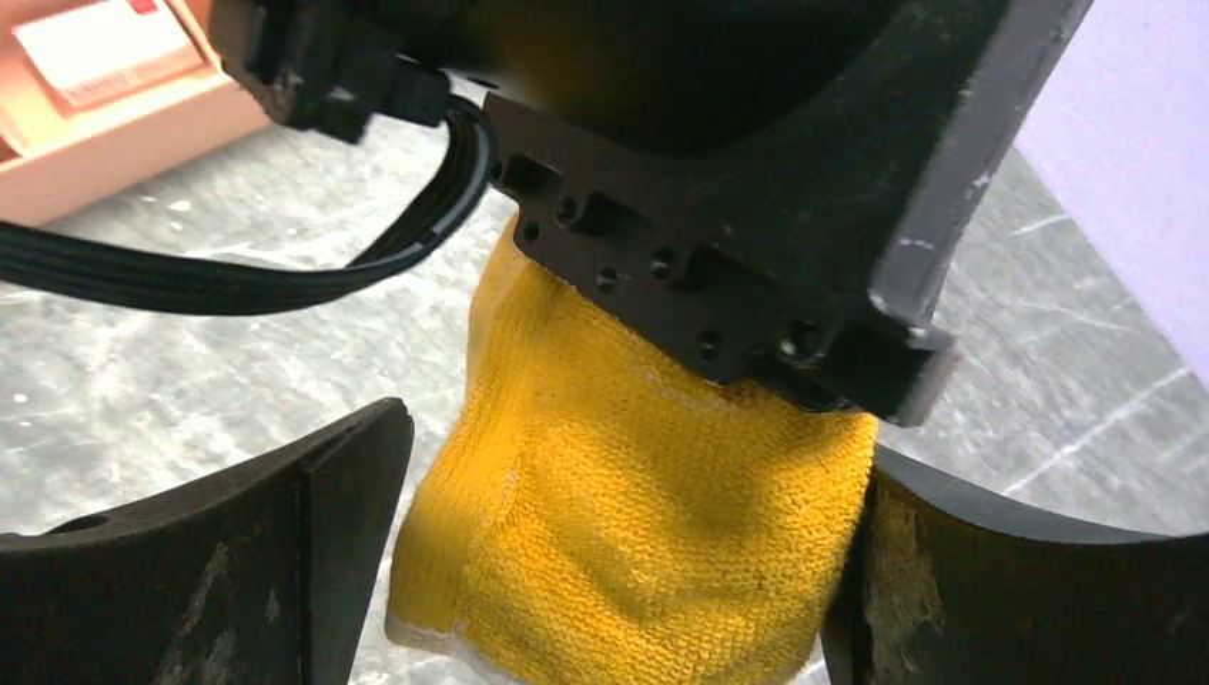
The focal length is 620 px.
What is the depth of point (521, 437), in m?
0.10
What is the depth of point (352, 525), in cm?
11.7
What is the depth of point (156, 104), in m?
0.26
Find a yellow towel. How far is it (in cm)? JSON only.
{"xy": [632, 521], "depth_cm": 9.3}
